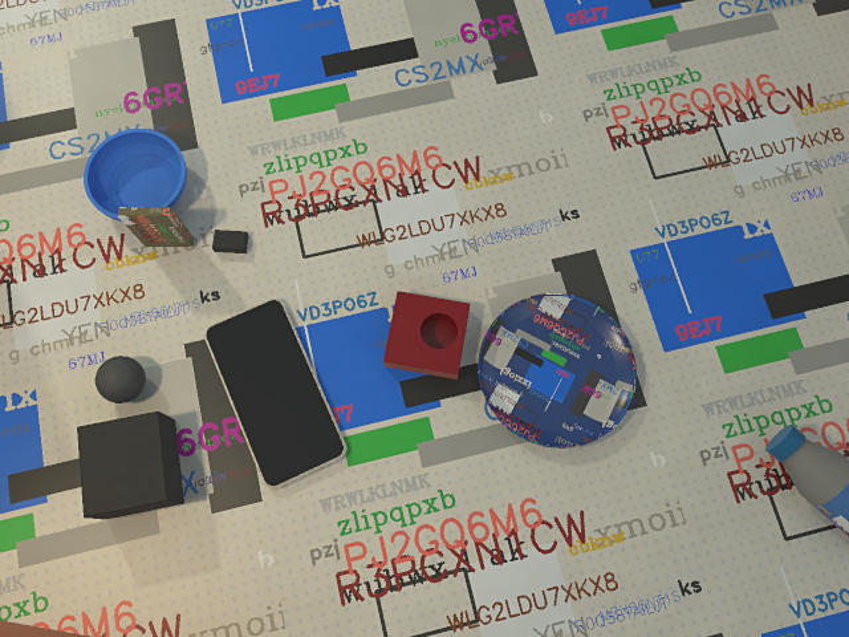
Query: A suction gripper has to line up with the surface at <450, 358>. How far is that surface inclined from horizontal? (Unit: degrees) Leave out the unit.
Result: 0
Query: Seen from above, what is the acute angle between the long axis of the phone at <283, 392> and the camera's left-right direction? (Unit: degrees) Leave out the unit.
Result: 65
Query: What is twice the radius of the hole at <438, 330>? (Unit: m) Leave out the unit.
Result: 0.032
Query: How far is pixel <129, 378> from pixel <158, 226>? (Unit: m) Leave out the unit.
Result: 0.131
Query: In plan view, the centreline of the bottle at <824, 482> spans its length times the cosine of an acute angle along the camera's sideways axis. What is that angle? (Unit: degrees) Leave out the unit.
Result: 45
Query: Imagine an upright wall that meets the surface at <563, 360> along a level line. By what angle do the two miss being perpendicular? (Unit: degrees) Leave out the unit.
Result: 0
